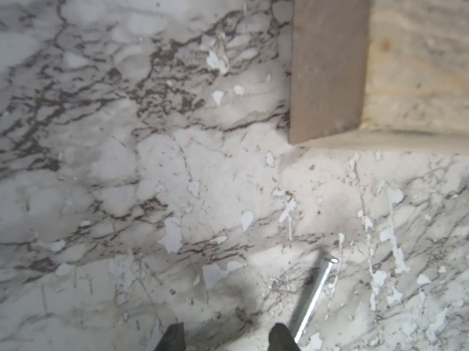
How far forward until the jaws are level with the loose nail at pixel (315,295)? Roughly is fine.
17 mm
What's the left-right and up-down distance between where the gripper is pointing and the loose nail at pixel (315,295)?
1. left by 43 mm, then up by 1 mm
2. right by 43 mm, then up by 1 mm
2
